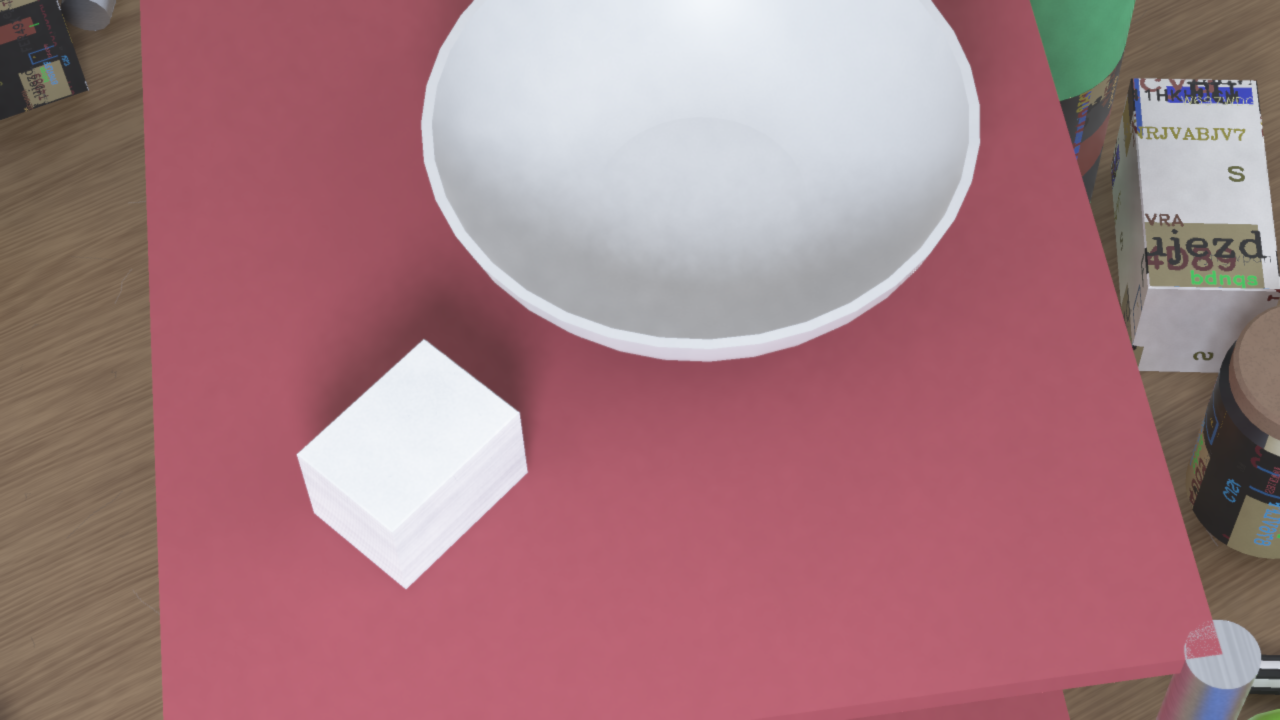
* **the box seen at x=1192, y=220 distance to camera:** 111.9 centimetres
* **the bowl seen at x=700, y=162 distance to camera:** 72.4 centimetres
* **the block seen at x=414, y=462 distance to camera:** 63.7 centimetres
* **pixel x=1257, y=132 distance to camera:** 114.5 centimetres
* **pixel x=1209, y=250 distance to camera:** 110.9 centimetres
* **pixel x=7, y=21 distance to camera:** 120.7 centimetres
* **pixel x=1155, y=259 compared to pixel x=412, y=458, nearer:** pixel x=412, y=458
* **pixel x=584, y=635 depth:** 64.5 centimetres
